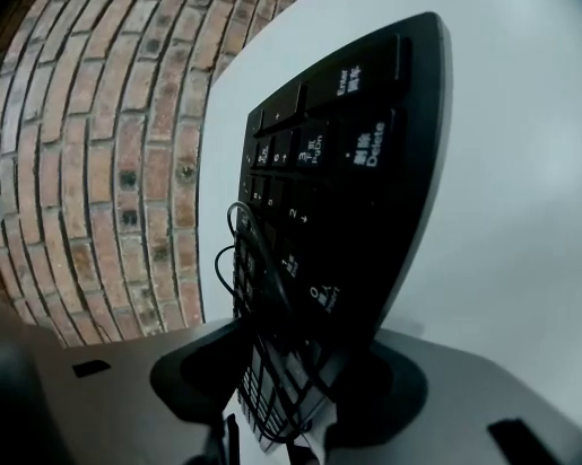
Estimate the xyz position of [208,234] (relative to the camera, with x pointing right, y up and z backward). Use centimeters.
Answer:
(-18.6, -0.3, -36.7)

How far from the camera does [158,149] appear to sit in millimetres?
324

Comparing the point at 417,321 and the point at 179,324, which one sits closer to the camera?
the point at 417,321

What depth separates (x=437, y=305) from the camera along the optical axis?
0.077 m

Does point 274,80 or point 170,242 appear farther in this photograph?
point 170,242

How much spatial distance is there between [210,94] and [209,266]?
0.426 metres

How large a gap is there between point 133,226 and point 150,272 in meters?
0.130

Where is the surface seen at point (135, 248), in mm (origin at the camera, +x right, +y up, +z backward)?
(-387, -38, -338)

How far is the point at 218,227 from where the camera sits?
32.0 cm

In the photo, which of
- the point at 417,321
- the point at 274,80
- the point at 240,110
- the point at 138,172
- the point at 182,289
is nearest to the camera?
the point at 417,321

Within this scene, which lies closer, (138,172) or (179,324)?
(138,172)

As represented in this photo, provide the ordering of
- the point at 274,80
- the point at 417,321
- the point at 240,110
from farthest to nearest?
1. the point at 240,110
2. the point at 274,80
3. the point at 417,321

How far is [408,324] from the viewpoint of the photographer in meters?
0.091

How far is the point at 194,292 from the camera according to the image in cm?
45.9

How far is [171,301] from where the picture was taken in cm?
41.7

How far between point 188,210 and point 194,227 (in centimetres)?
4.9

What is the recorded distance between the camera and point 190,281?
0.444 metres

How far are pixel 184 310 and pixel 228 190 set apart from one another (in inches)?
16.48

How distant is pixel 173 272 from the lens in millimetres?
410

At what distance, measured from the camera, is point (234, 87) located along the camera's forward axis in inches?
9.90

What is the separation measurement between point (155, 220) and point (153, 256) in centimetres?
9.6

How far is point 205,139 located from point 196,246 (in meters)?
0.279

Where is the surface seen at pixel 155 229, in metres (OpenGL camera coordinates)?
(-0.336, 0.009, -0.362)
